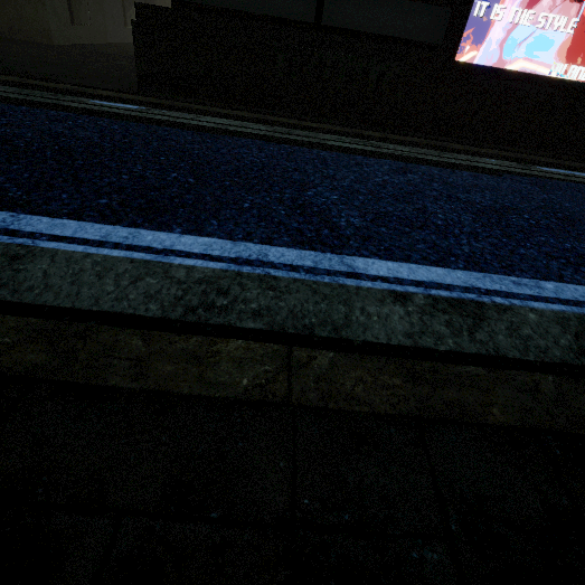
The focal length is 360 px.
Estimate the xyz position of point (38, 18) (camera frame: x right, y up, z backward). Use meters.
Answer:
(-5.83, 6.27, -8.51)

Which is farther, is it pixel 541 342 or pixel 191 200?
pixel 191 200

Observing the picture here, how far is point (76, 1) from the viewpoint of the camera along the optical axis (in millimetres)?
9420

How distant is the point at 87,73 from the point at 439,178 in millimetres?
5830

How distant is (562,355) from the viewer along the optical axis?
64.8 inches

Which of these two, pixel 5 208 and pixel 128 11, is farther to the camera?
pixel 128 11

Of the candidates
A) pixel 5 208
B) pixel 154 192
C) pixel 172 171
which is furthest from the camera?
pixel 172 171

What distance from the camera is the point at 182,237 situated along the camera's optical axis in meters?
2.02

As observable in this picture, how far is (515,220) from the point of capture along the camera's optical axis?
9.87 ft

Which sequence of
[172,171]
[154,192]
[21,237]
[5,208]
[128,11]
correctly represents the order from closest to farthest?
[21,237]
[5,208]
[154,192]
[172,171]
[128,11]

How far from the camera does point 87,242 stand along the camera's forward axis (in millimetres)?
1852

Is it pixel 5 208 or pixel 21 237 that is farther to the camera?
pixel 5 208

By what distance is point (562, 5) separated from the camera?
15.5 feet

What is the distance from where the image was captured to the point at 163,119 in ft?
14.1

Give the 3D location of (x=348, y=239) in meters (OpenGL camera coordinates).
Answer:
(0.35, 0.33, -2.28)

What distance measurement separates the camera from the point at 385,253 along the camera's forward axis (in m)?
2.20

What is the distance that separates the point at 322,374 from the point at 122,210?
166 centimetres

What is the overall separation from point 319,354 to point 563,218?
10.2 feet

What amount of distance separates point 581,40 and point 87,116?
6.32 metres

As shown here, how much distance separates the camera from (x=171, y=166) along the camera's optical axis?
2.98 m

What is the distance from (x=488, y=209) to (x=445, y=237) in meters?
0.96

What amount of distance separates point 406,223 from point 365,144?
2.41 metres

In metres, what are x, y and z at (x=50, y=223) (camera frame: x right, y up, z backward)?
(-1.31, 0.37, -1.96)
